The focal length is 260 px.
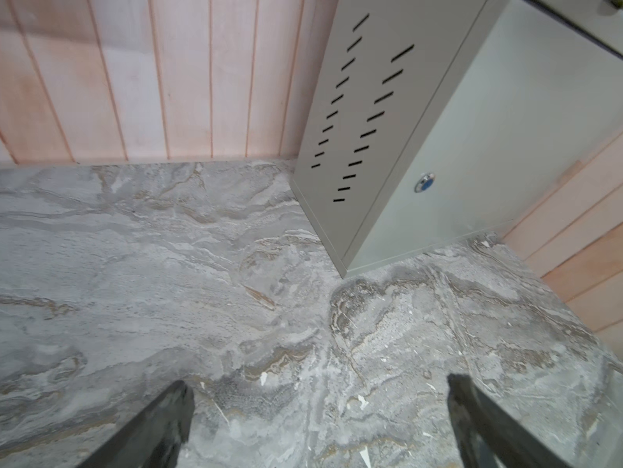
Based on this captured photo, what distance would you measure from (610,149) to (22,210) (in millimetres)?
976

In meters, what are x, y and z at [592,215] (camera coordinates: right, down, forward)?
(0.593, -0.036, 0.538)

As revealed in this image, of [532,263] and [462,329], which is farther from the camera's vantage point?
[532,263]

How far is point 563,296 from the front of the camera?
59.1 cm

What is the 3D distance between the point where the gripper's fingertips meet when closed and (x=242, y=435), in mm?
217

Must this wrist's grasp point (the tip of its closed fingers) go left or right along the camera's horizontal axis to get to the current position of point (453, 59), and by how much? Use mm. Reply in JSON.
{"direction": "right", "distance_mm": 116}

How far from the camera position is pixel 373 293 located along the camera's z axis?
1.330 ft

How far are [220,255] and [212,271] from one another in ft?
0.090

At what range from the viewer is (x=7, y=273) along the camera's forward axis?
289mm

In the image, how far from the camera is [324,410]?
0.284 m

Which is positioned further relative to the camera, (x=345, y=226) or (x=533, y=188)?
(x=533, y=188)

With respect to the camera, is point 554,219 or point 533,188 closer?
point 533,188

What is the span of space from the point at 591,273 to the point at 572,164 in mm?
223

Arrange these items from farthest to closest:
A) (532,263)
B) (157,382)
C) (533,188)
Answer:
(532,263) → (533,188) → (157,382)

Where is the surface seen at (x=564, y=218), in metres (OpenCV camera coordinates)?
(0.569, -0.031, 0.576)

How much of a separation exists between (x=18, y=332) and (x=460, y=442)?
0.378 m

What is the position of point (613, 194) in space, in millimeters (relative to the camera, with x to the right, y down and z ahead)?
(603, -74, 509)

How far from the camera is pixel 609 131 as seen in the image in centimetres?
49.3

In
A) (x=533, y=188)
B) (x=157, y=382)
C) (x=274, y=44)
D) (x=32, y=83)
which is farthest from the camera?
(x=533, y=188)

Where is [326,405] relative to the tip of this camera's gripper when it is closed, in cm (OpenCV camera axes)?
(1.6, 12.5, 19.5)

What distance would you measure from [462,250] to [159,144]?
61.9 centimetres

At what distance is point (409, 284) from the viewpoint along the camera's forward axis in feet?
1.435

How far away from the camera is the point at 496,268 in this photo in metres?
0.537

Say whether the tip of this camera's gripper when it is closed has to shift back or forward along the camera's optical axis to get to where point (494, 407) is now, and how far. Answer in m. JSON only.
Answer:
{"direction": "back", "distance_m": 0.021}

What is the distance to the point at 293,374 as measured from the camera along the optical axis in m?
0.300

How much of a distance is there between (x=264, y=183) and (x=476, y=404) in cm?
46.7

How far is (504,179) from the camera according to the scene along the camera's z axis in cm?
42.1
